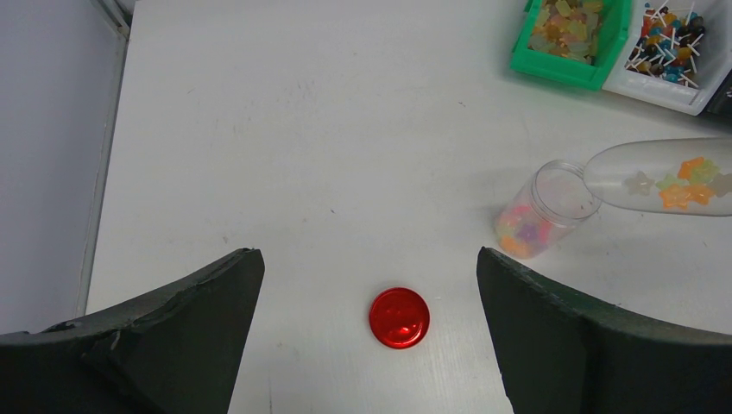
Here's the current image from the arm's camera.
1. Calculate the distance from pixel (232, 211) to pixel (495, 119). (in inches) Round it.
about 14 in
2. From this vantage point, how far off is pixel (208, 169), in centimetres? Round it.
about 48 cm
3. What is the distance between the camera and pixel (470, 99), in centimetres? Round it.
about 52 cm
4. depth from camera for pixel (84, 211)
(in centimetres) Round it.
about 53 cm
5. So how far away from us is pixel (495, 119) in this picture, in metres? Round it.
about 0.50 m
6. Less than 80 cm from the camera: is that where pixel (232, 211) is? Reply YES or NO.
YES
